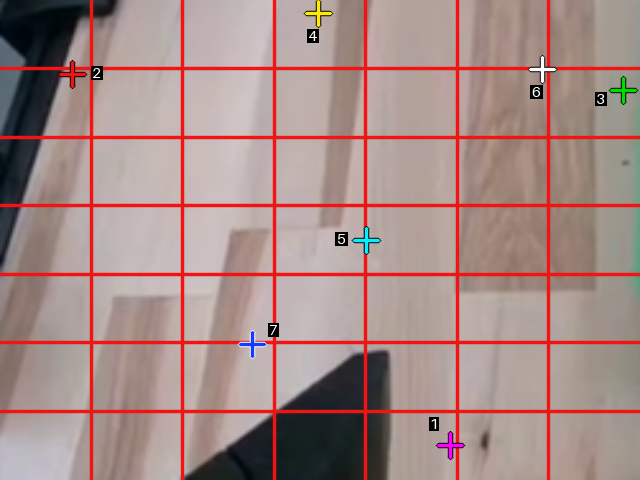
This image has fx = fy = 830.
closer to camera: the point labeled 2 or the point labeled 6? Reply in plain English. Of the point labeled 2 and the point labeled 6, nearest the camera position is the point labeled 6.
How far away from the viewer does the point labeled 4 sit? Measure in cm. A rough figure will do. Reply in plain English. Looking through the camera, the point labeled 4 is about 35 cm away.
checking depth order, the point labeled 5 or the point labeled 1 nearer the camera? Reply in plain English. In the comparison between the point labeled 5 and the point labeled 1, the closer to the camera is the point labeled 1.
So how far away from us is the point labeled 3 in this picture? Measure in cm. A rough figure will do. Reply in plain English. The point labeled 3 sits 28 cm from the camera.
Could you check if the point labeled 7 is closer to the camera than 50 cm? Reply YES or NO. YES
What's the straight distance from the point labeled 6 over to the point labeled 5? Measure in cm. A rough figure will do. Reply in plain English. Going straight from the point labeled 6 to the point labeled 5 covers 9 cm.
